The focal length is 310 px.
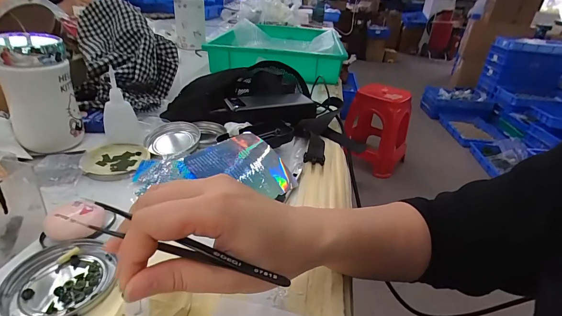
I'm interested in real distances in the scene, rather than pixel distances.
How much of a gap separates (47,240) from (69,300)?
0.08m

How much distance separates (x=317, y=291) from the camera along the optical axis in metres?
0.26

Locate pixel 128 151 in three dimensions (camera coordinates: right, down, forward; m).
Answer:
(-0.213, -0.009, 0.432)

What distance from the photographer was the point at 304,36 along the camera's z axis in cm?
119.3

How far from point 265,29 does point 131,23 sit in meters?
0.70

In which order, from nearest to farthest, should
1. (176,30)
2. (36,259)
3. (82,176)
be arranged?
(36,259)
(82,176)
(176,30)

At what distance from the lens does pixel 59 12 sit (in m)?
0.73

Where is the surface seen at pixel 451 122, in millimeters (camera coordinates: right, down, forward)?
(1437, -296, 2607)

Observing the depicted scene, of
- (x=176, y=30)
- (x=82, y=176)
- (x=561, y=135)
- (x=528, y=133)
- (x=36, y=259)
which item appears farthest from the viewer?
(x=528, y=133)

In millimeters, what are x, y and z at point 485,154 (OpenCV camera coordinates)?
(1432, -25, 2171)

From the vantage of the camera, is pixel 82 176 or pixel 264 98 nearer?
pixel 82 176

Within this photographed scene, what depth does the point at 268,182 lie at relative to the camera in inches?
14.89

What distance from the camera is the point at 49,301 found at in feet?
0.77

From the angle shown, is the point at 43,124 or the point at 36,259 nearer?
the point at 36,259

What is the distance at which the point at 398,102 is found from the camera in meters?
1.80

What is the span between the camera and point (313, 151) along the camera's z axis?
44.3 centimetres

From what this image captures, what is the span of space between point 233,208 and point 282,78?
47.8cm

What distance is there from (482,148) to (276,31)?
1833mm

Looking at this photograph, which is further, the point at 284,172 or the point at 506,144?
the point at 506,144

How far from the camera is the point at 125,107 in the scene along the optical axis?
0.44 metres

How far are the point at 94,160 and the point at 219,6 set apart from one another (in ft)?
6.22

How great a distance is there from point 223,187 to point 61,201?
259mm

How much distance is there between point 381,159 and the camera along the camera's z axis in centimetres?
186.3
